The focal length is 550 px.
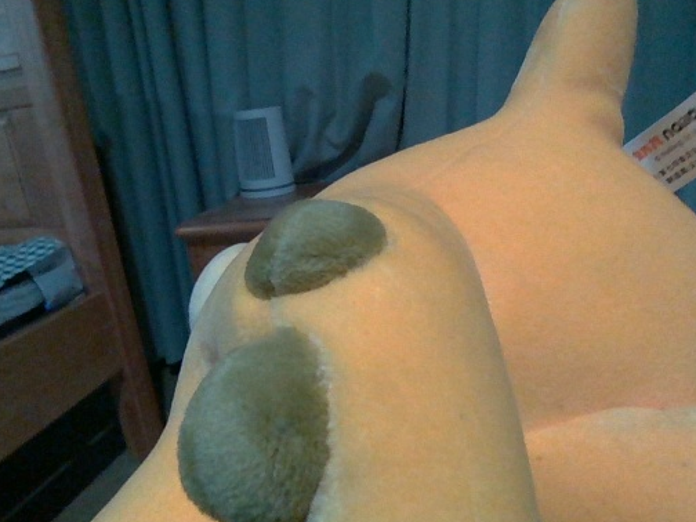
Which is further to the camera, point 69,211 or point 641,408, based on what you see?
point 69,211

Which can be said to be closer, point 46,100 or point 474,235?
point 474,235

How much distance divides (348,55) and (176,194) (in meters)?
0.47

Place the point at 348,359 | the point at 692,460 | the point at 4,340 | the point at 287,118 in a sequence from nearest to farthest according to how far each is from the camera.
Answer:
1. the point at 348,359
2. the point at 692,460
3. the point at 4,340
4. the point at 287,118

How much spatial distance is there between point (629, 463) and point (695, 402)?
3.1cm

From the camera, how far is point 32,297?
0.83 metres

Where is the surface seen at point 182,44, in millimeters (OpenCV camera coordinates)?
(-329, -429, 1103)

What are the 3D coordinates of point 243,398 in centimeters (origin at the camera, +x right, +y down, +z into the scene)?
(-1.2, 1.6, 6.2)

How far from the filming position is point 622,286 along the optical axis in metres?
0.12

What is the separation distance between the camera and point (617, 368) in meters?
0.11

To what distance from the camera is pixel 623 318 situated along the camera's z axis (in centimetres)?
11.5

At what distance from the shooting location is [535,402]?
107 millimetres

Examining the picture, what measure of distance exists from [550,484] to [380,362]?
0.05 meters

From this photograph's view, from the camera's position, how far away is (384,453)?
63 millimetres

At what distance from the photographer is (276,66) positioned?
42.60 inches

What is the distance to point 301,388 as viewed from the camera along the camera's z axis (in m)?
0.06

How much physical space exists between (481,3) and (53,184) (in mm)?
789

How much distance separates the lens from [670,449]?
9.8 centimetres

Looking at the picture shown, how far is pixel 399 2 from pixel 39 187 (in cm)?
70.5

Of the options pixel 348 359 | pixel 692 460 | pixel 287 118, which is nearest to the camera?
pixel 348 359

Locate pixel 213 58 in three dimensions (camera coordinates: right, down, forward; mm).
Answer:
(-263, -393, 1081)

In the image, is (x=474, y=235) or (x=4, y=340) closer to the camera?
(x=474, y=235)
